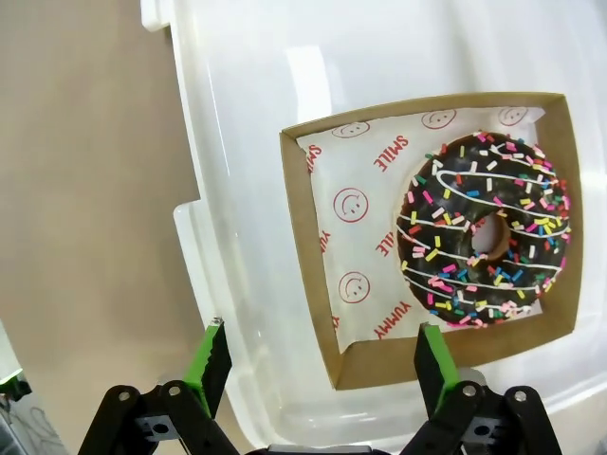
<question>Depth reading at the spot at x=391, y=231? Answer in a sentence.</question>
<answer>It's 17.2 centimeters away.</answer>
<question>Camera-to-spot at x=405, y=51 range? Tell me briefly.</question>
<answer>Approximately 15.4 centimeters.</answer>
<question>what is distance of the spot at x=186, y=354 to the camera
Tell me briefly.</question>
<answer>Depth: 21.5 centimeters.</answer>
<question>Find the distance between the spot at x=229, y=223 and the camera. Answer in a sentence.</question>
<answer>It's 17.6 centimeters away.</answer>
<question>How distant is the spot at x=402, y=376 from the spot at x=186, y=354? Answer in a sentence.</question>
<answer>They're about 14.0 centimeters apart.</answer>
